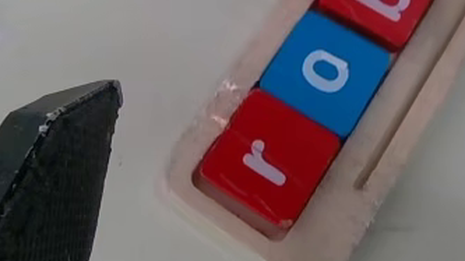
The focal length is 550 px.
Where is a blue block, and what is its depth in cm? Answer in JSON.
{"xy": [326, 71], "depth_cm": 16.7}
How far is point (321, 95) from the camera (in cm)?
16.4
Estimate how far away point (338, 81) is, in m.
0.166
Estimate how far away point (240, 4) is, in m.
0.182
